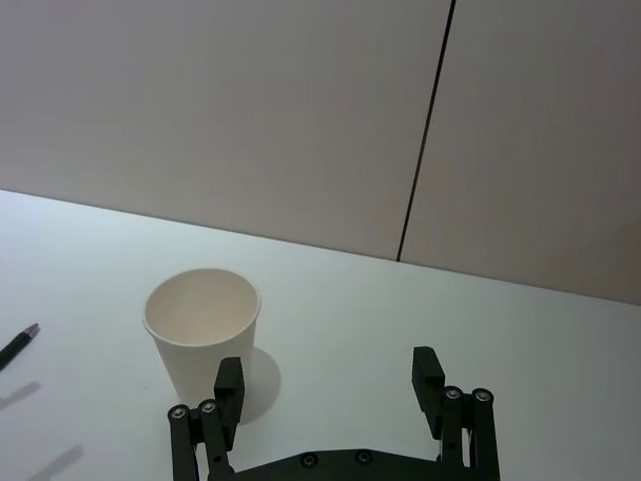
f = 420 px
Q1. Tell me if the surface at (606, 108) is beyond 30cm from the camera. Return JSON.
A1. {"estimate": true}

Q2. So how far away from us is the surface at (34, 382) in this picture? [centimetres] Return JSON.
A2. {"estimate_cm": 38.2}

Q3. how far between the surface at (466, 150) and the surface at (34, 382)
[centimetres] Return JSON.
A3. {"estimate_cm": 48.9}

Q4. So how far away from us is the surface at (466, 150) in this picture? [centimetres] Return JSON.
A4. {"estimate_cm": 45.1}

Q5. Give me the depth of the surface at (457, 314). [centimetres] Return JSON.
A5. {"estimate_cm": 48.3}

